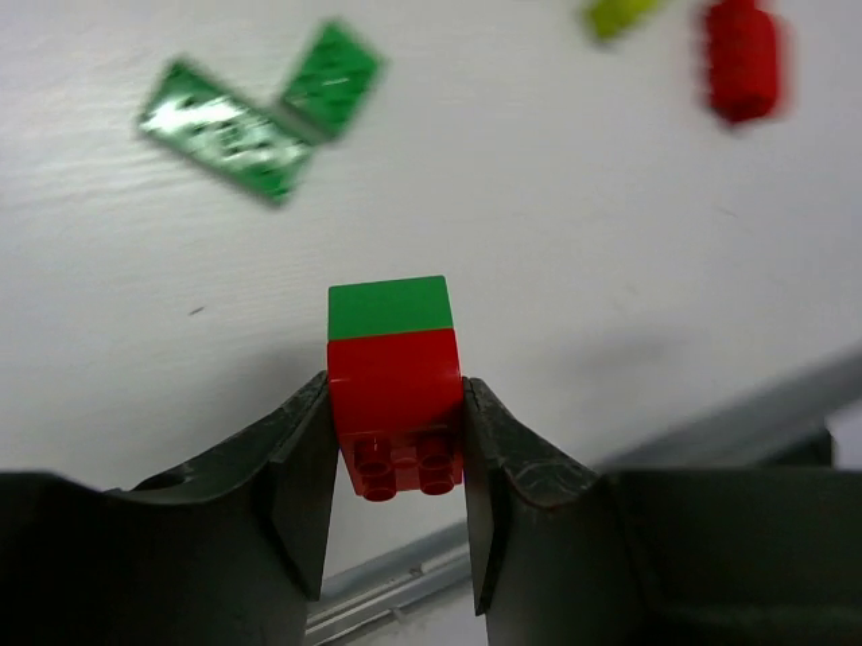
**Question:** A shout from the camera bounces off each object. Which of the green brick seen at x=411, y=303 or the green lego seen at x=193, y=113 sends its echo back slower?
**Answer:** The green lego.

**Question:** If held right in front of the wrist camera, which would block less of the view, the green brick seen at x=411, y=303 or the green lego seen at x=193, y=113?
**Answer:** The green brick.

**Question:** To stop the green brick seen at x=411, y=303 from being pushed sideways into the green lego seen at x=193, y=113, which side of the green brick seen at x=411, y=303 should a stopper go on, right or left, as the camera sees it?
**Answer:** Left.

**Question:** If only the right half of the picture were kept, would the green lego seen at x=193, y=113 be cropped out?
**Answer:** Yes.

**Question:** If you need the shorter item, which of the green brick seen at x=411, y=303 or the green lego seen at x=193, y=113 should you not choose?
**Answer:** The green lego.

